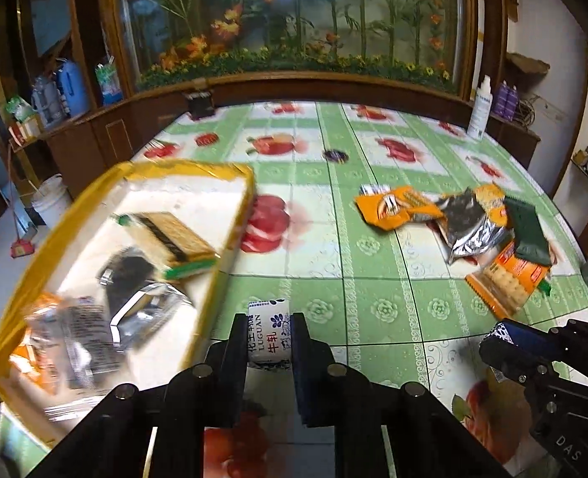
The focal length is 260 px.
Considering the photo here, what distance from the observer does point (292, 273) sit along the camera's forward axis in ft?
0.693

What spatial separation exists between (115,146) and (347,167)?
1356mm

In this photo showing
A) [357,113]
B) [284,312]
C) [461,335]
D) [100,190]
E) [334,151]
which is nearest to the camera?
[284,312]

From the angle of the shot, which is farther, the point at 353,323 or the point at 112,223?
the point at 112,223

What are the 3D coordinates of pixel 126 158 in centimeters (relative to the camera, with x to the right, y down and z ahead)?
(-93.1, -47.3, 119.2)

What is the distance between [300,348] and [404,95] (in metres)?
1.372

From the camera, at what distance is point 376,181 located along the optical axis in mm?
316

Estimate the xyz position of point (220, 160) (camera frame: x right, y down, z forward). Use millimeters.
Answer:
(-103, -114, 352)

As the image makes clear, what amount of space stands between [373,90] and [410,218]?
3.686ft

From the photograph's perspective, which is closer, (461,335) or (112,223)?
(461,335)

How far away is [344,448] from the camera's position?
45mm

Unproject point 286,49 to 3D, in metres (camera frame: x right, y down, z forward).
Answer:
(-0.009, -0.920, 1.009)

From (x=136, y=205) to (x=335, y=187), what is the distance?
24.3cm

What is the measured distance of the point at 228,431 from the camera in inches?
4.78

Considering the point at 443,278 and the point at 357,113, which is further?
the point at 357,113

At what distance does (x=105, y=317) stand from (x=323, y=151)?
1.136ft

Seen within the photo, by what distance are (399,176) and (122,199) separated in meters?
0.369

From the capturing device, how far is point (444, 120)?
1147 millimetres

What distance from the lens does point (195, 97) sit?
47.8 centimetres

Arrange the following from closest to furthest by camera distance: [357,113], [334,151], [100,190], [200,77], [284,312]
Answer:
[284,312], [100,190], [334,151], [357,113], [200,77]

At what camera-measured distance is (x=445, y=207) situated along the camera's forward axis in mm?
242

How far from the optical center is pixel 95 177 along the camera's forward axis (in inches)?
45.26

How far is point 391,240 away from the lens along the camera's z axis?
0.241 m
